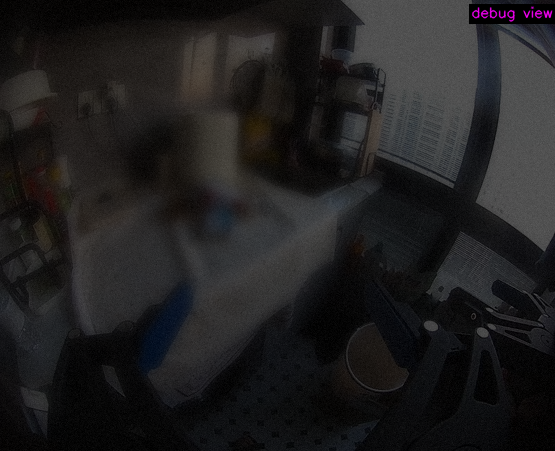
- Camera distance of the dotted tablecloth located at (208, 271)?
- ~38.9 cm
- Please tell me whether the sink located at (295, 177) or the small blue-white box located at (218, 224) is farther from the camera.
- the sink
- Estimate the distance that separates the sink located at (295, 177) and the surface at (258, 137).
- ~26.0 cm
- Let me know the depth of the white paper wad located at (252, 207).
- ~56.0 cm
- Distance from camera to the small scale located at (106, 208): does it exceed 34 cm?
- yes
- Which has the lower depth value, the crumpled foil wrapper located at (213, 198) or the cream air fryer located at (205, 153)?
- the crumpled foil wrapper
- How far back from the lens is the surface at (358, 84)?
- ~73.7 cm
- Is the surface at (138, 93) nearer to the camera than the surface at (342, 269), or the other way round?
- the surface at (138, 93)
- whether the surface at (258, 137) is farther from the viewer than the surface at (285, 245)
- yes
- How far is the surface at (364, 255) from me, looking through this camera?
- ~114.1 cm
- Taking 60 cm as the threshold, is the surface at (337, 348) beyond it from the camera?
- yes
